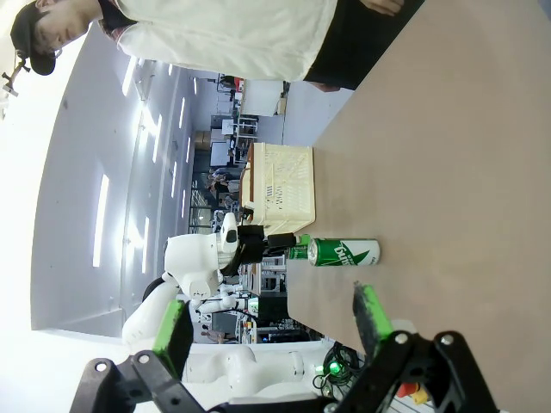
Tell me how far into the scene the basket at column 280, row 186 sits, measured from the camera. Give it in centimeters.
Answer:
Somewhere near 95.2 centimeters.
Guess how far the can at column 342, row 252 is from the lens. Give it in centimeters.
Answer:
Maybe 55.6 centimeters.
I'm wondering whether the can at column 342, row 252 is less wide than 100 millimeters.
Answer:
yes
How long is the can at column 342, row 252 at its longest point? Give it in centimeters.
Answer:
close to 14.2 centimeters
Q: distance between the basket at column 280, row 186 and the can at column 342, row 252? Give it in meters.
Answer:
Around 0.439 meters, point to point.
